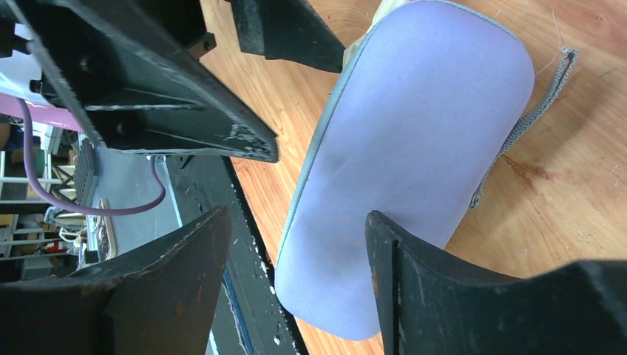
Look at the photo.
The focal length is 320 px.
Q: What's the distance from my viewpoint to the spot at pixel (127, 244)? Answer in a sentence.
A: The distance between the camera and the spot at pixel (127, 244) comes out to 564 mm.
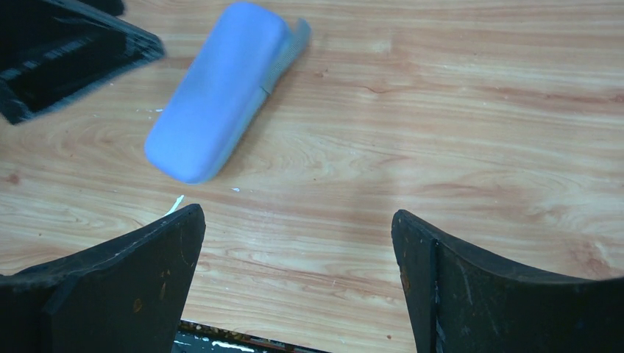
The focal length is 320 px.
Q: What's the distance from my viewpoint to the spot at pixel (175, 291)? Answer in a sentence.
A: The distance between the camera and the spot at pixel (175, 291) comes out to 118 mm.
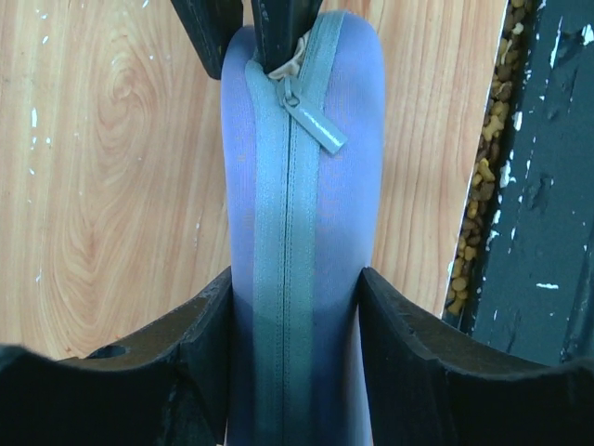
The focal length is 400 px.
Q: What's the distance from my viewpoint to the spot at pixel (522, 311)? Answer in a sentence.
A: The distance between the camera and the spot at pixel (522, 311) comes out to 171 mm.
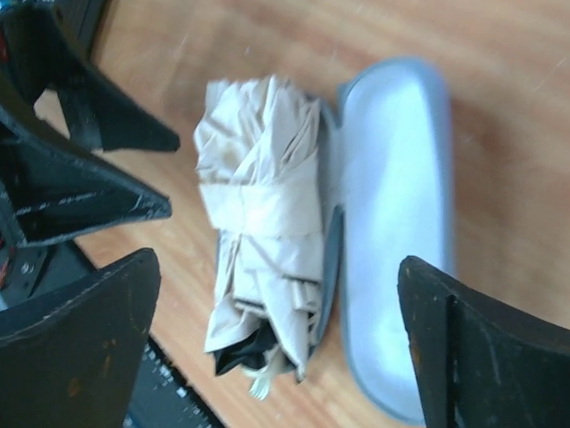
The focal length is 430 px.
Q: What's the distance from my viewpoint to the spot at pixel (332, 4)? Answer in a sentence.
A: The distance between the camera and the spot at pixel (332, 4) comes out to 281 mm.
